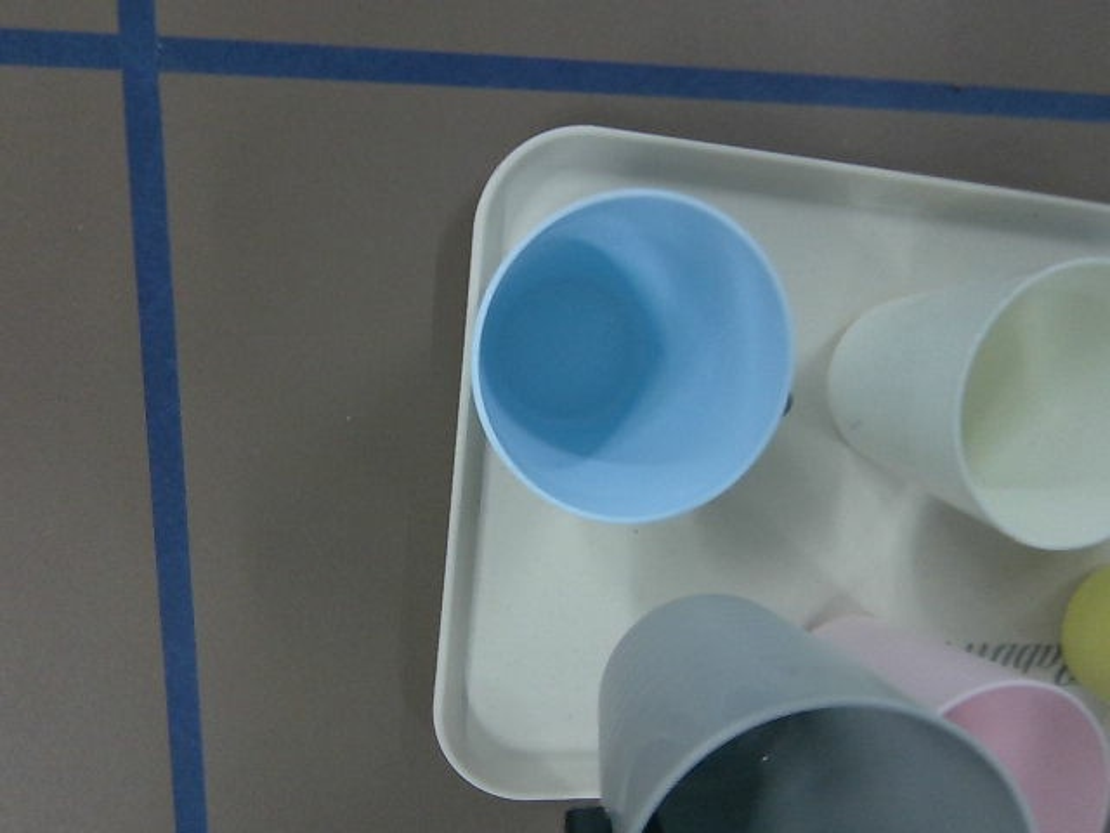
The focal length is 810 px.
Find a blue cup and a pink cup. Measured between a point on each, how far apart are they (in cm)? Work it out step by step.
Blue cup: at (633, 354), depth ≈ 26.8 cm
Pink cup: at (1046, 712), depth ≈ 23.8 cm
Difference in the image plane ≈ 16.2 cm
Depth difference = 26.8 − 23.8 = 3.0 cm
Straight-line distance = √(difference in the image plane² + depth difference²) = √(16.2² + 3.0²) = 16.5 cm
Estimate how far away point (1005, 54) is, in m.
0.287
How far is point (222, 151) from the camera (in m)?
0.240
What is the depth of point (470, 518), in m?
0.265
